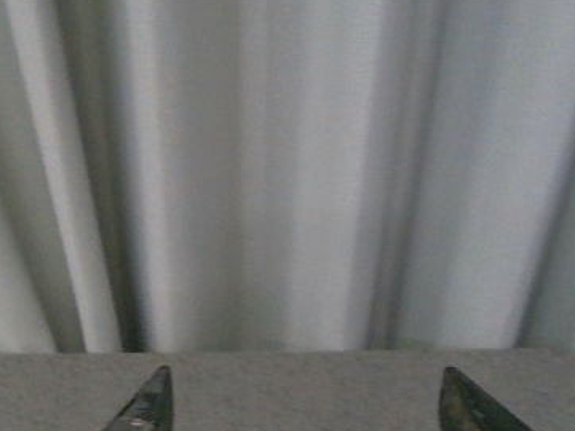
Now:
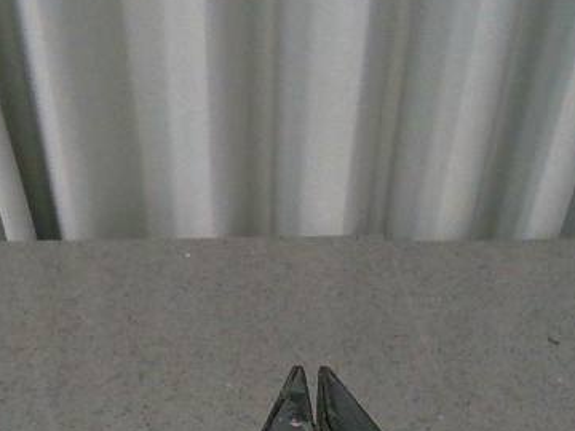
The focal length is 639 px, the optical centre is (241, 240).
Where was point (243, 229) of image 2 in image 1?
[370, 333]
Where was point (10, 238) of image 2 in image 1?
[91, 349]
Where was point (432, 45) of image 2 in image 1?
out of view
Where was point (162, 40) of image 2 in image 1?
[298, 114]
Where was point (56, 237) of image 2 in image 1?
[142, 340]
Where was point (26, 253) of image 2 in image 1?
[114, 371]
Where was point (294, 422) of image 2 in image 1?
on the gripper
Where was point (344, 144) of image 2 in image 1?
[519, 243]
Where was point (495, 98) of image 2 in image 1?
out of view
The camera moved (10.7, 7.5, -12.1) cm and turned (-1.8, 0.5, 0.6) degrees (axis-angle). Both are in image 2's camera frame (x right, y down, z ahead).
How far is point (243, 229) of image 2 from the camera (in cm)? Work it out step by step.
Same point in image 1: (370, 333)
Lens distortion: small
Without the rotation = (370, 333) rotated by (1.8, -0.5, -0.6) degrees = (365, 311)
Disparity in x = 365 - 243 = 122 px
Pixels from centre = 365 - 241 = 124 px
Depth = (focal length * move right - pixels from centre * move ahead) / disparity = (639 * 10.7 - 124 * (-12.1)) / 122 = (6837.3 - (-1500.4)) / 122 = 8337.7 / 122 = 68.3 cm
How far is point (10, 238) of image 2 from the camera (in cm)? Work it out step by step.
Same point in image 1: (91, 349)
Lens distortion: small
Without the rotation = (91, 349) rotated by (1.8, -0.5, -0.6) degrees = (87, 330)
Disparity in y = 330 - 238 = 92 px
Pixels from centre = 330 - 240 = 90 px
Depth = (focal length * move down - pixels from centre * move ahead) / disparity = (639 * 7.5 - 90 * (-12.1)) / 92 = (4792.5 - (-1089)) / 92 = 5881.5 / 92 = 63.9 cm
